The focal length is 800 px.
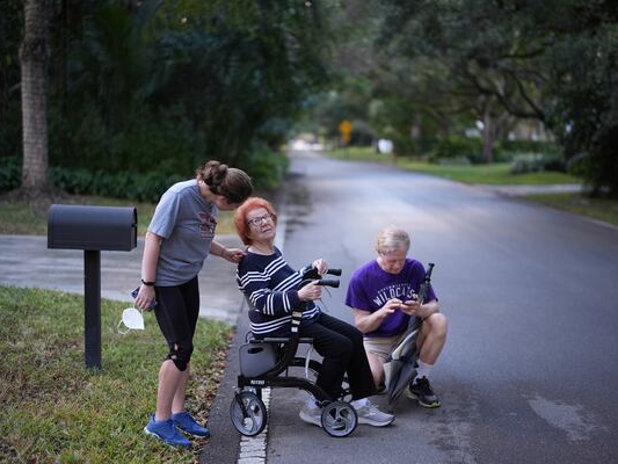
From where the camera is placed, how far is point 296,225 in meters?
16.7

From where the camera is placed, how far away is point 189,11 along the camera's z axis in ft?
54.1

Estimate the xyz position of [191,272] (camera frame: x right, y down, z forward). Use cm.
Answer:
(-69, 24, 473)

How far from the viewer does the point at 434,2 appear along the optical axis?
18.8 meters

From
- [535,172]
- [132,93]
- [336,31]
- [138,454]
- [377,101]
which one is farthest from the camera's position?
[377,101]

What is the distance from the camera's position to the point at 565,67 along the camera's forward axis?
58.9 ft

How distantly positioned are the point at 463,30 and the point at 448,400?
15695 mm

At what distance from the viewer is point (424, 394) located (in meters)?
5.58

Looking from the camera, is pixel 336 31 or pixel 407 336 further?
pixel 336 31

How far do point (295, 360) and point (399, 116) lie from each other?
6153cm

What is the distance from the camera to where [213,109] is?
21.4m

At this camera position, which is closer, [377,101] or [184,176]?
[184,176]

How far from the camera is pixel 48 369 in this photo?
5.68 metres

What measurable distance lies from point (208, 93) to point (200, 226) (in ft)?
55.4

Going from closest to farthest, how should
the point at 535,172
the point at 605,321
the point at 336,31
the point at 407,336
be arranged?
the point at 407,336 → the point at 605,321 → the point at 336,31 → the point at 535,172

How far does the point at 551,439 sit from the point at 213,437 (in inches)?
81.8

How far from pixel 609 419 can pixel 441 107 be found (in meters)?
52.6

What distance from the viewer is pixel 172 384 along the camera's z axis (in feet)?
15.3

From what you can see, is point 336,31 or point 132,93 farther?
point 336,31

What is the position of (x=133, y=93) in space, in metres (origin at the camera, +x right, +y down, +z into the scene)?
(-4.07, -3.22, 18.72)

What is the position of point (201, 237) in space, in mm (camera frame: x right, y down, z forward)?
(-628, 30, 4691)

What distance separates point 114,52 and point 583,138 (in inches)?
526

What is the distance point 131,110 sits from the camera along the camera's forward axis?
18.9 metres
